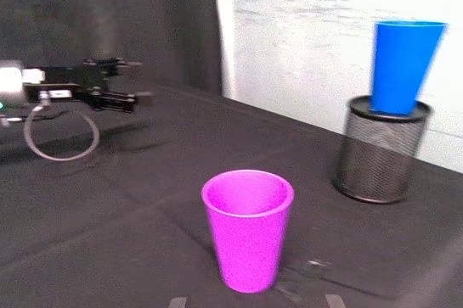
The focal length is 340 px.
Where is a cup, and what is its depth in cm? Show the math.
Location: (247, 203)
Edge pixels: (227, 285), (253, 169)
Size in pixels = sqrt((253 - 227)^2 + (285 - 169)^2) = 119 px
True size: about 9.5 cm
Depth = focal length * true size / size in pixels = 340 * 9.5 / 119 = 27.1 cm
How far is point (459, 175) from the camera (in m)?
0.419
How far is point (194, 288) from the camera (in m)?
0.271
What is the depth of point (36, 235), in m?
0.332
